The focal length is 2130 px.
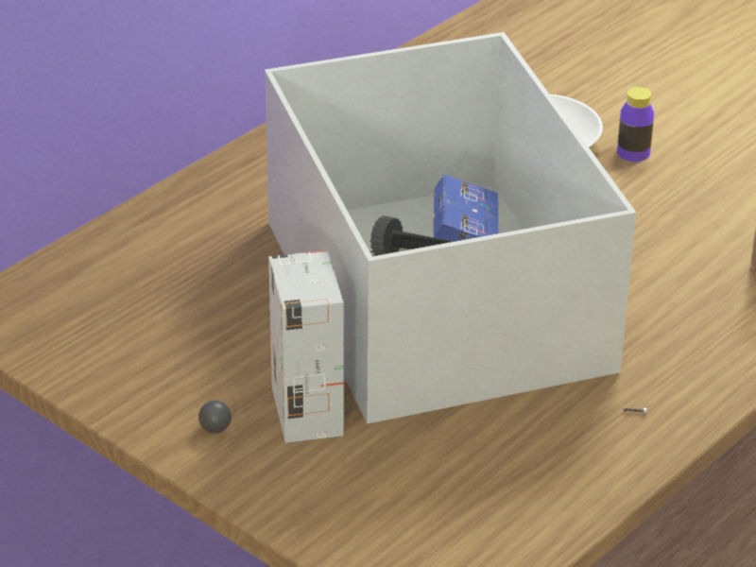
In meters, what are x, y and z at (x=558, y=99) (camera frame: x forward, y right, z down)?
(2.826, 0.240, -0.244)

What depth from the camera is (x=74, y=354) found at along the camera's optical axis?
2.42 meters

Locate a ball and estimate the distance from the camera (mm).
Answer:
[214, 417], 2293 mm

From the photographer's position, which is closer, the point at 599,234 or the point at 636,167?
the point at 599,234

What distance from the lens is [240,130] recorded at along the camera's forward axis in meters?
2.79

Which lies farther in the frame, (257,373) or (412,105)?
(412,105)

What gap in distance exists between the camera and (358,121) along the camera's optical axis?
2.58 m

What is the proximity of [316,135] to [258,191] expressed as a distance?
15.3 cm

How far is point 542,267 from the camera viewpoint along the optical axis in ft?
7.48

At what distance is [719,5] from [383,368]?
1058 millimetres

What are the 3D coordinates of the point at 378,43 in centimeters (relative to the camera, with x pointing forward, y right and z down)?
(294.4, 0.1, -33.1)

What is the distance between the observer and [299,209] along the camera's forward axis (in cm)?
246.3

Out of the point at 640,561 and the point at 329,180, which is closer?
the point at 329,180

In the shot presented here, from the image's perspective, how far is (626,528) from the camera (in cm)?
222.4

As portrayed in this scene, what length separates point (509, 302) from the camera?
2.29m

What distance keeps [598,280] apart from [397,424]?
27.0 cm

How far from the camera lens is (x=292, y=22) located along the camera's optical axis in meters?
2.78

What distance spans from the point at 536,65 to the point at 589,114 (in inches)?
6.98
